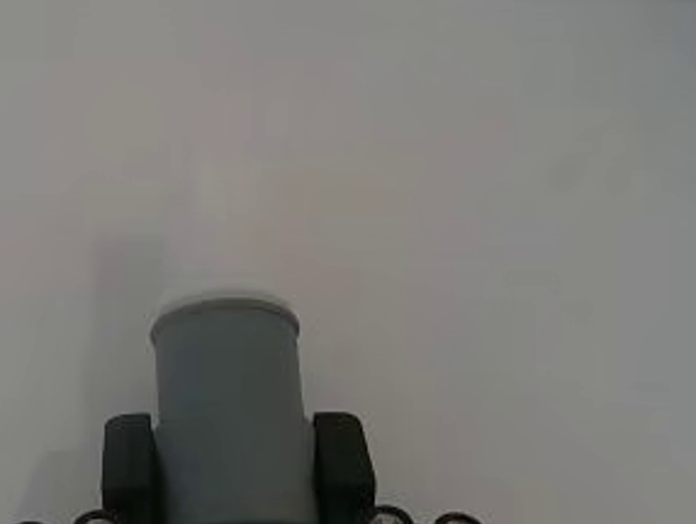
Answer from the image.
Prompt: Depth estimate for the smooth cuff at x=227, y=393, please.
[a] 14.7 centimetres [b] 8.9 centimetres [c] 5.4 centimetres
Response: [a] 14.7 centimetres

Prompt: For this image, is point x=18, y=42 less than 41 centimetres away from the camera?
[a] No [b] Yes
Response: [b] Yes

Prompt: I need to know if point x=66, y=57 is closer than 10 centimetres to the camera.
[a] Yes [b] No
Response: [b] No

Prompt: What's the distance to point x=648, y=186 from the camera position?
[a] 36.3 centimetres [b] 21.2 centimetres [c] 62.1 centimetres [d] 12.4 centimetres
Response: [b] 21.2 centimetres

